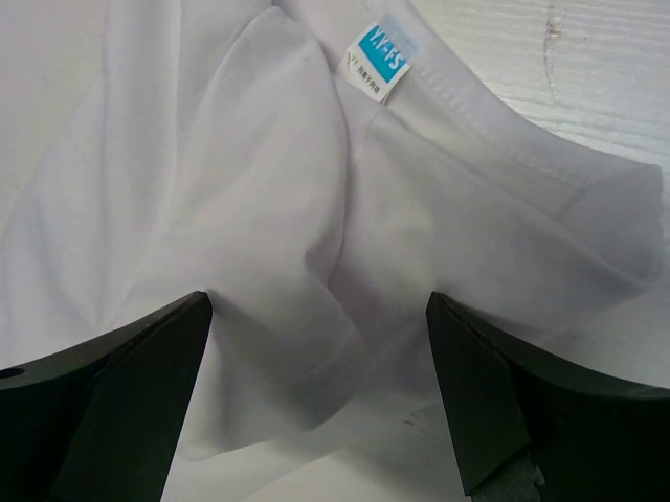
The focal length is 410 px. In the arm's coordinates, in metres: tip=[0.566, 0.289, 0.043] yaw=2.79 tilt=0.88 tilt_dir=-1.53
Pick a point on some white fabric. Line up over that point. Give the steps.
White fabric: at (217, 166)
Spot straight below the gripper: (317, 302)
Error right in the image ≈ -0.038 m
Error up in the image ≈ 0.050 m
Image right, in the arm's axes = (cos(yaw), sin(yaw)) = (cos(2.79), sin(2.79)) = (-0.939, 0.344)
Image up, in the arm's axes = (-sin(yaw), cos(yaw)) = (-0.344, -0.939)
Move = error right × image right + error up × image up = -0.038 × (-0.939, 0.344) + 0.050 × (-0.344, -0.939) = (0.018, -0.060) m
Target = tip + move = (0.566, 0.289) + (0.018, -0.060) = (0.584, 0.229) m
Length of the move = √(0.018² + (-0.060)²) = 0.063 m
Lined up to begin with (within 0.02 m)? 0.063 ≥ 0.02, so no
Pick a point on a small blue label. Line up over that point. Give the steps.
Small blue label: at (387, 60)
Spot straight below the gripper: (317, 302)
Error right in the image ≈ 0.020 m
Error up in the image ≈ 0.087 m
Image right, in the arm's axes = (cos(yaw), sin(yaw)) = (cos(2.79), sin(2.79)) = (-0.939, 0.344)
Image up, in the arm's axes = (-sin(yaw), cos(yaw)) = (-0.344, -0.939)
Move = error right × image right + error up × image up = 0.020 × (-0.939, 0.344) + 0.087 × (-0.344, -0.939) = (-0.049, -0.075) m
Target = tip + move = (0.566, 0.289) + (-0.049, -0.075) = (0.517, 0.214) m
Length of the move = √((-0.049)² + (-0.075)²) = 0.090 m
Lined up to begin with (within 0.02 m)? 0.090 ≥ 0.02, so no
